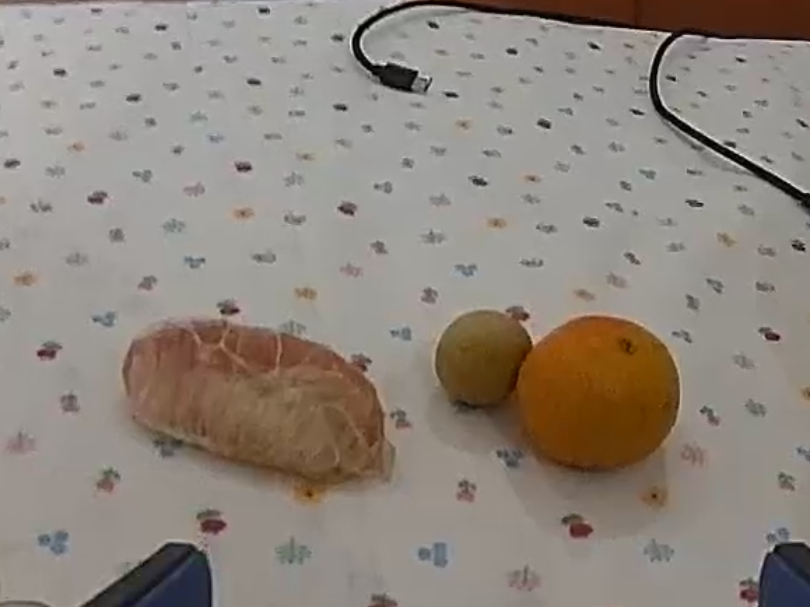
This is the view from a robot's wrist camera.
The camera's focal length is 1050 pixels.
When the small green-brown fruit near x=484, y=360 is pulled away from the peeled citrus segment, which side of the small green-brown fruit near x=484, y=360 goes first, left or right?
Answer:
right
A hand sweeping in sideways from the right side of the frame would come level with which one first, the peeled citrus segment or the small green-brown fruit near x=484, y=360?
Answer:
the small green-brown fruit
